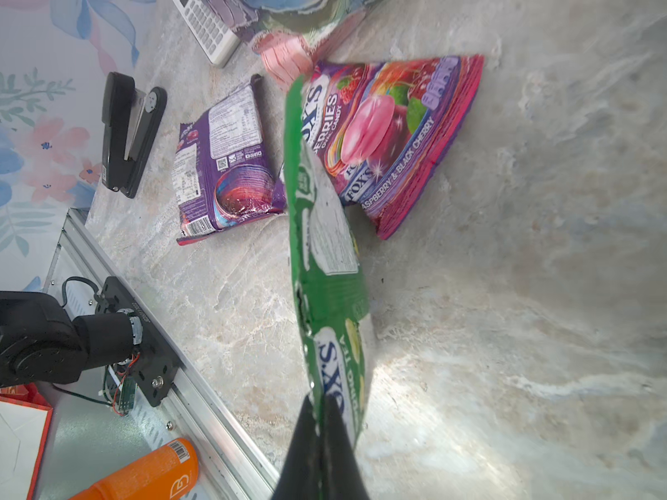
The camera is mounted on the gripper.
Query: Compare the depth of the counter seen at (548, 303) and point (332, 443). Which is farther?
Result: counter seen at (548, 303)
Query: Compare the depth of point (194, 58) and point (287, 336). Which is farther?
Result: point (194, 58)
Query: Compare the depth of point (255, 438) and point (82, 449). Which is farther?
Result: point (82, 449)
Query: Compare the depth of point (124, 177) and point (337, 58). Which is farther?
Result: point (124, 177)
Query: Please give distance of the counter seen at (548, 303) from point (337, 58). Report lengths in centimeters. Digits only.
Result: 26
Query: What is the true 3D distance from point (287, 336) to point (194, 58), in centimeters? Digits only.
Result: 37
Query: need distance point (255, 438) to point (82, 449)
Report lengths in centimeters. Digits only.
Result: 37
